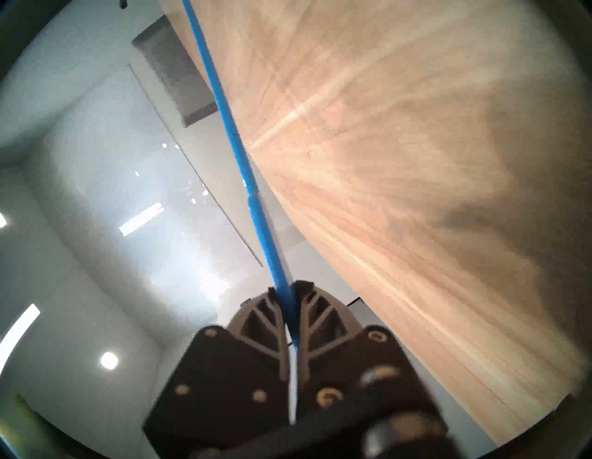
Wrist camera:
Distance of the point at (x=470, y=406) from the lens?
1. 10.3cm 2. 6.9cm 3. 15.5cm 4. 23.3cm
3. 15.5cm
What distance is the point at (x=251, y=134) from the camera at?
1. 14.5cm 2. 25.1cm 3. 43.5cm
3. 43.5cm
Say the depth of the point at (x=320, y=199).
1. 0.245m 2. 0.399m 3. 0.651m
1. 0.245m
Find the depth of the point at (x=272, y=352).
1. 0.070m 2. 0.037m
1. 0.070m
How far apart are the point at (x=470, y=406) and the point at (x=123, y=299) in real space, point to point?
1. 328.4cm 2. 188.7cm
1. 328.4cm
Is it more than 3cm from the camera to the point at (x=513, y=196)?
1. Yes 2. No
1. Yes
